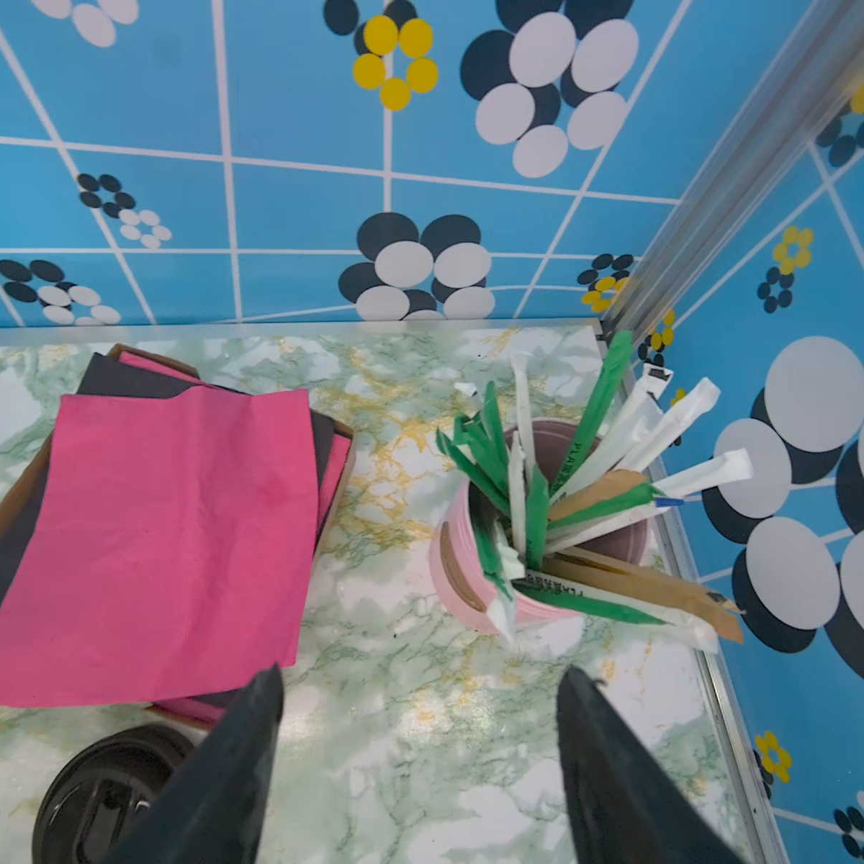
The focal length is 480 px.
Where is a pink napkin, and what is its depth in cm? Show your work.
Pixel: (155, 601)
Edge pixels: (29, 544), (312, 554)
Span in pixels = sqrt((312 - 29)**2 + (554 - 544)**2) = 283 px
Real span ~ 19.0 cm
Distance from the camera = focal length * real span / span in pixels = 480 * 19.0 / 283 = 32.2 cm
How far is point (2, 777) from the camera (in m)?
0.313
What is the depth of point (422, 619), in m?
0.379
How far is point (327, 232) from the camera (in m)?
0.414
